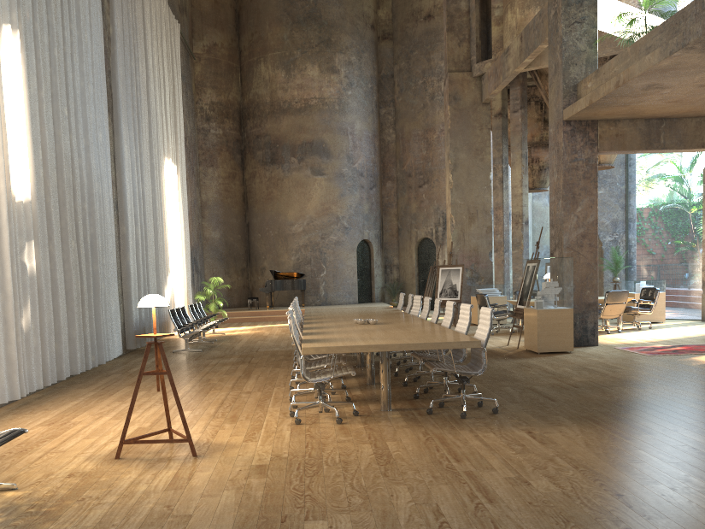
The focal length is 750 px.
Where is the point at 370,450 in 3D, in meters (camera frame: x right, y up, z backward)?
(0.14, -1.46, -5.79)

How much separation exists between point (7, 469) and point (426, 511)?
332 centimetres

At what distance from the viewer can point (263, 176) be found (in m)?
26.8

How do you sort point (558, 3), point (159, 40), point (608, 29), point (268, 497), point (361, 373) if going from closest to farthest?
point (268, 497) → point (361, 373) → point (558, 3) → point (608, 29) → point (159, 40)

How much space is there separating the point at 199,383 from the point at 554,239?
274 inches

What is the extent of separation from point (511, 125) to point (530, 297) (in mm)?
30539

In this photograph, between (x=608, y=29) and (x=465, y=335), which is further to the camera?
(x=608, y=29)

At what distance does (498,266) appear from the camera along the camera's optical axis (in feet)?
69.2

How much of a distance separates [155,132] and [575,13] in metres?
9.58

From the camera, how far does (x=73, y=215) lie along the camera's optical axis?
1110cm

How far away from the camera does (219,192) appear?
26.6 metres

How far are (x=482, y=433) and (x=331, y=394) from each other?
2739 mm

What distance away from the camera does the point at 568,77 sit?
42.9ft

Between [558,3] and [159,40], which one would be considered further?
[159,40]

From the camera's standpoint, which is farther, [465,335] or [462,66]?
[462,66]

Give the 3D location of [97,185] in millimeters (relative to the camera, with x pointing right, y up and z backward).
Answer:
(-4203, 1297, -12557)

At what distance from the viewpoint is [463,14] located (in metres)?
20.1

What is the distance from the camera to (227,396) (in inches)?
346

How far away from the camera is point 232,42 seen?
27521mm

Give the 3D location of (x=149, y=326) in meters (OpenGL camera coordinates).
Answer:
(-4.32, -1.33, -15.93)

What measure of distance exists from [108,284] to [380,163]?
16.8 m

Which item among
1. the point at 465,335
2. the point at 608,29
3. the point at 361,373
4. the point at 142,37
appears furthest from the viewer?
the point at 142,37

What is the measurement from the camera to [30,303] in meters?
9.19
